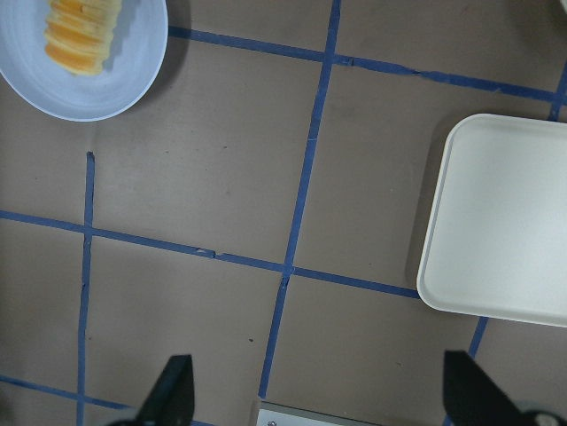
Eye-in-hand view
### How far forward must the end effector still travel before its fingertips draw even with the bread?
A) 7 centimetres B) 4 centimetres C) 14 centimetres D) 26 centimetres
D)

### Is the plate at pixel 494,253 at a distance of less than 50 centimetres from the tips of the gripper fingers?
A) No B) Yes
B)

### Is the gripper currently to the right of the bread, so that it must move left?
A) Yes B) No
A)

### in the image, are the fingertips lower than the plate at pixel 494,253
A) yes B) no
A)

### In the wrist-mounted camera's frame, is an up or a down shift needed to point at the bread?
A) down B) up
B)

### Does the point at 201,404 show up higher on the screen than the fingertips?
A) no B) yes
A)

